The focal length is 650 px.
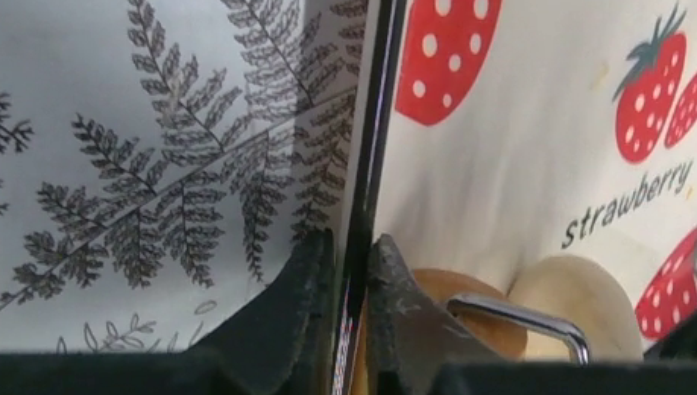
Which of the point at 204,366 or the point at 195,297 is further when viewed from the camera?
the point at 195,297

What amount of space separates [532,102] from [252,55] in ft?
0.317

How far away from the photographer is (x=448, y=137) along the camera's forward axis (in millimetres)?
163

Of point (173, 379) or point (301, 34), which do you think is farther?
point (301, 34)

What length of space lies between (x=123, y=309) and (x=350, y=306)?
46 mm

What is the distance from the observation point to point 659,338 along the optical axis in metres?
0.388

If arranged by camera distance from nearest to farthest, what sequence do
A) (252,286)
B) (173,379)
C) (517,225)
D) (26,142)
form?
(173,379)
(26,142)
(252,286)
(517,225)

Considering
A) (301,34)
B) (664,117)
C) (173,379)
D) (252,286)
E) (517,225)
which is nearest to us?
(173,379)

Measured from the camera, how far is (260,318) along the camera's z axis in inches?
3.68

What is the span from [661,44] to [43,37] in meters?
0.205

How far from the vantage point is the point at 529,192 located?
20.5 cm

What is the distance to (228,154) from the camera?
0.403ft

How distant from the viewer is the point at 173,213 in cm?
12.1

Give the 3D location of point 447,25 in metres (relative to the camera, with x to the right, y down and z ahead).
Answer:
(0.022, -0.038, 0.144)

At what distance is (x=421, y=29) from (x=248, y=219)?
54 millimetres

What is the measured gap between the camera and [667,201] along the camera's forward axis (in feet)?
0.985

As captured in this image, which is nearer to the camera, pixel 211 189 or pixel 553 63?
pixel 211 189

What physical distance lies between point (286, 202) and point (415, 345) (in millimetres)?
62

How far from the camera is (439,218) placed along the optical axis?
17.7 cm

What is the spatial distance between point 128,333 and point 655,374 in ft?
0.362

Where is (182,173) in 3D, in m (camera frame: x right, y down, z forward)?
(-0.030, -0.004, 0.118)

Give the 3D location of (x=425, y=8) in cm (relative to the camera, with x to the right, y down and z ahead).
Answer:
(1.6, -4.0, 13.7)

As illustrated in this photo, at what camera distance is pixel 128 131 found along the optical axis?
107mm
